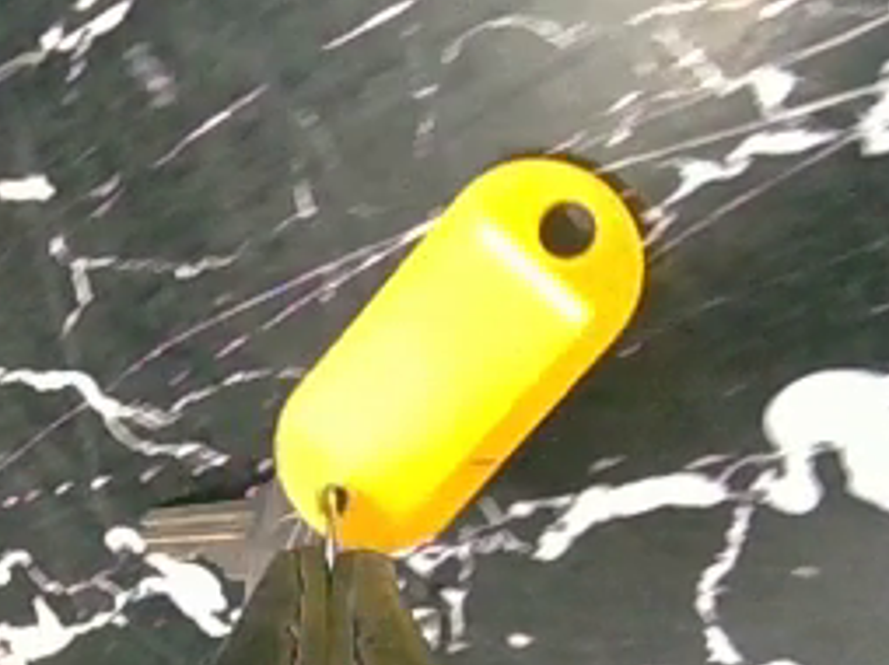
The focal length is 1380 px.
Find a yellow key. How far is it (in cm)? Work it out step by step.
Location: (526, 278)
Edge pixels: (314, 522), (606, 188)
Apparent span = √((606 − 314)² + (522 − 188)²) = 444 px
Real span ≈ 4.7 cm
Depth = focal length × real span / apparent span = 1380 × 4.7 / 444 = 14.6 cm
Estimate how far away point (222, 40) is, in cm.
15.7
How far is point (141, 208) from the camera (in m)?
0.174
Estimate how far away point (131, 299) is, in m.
0.182
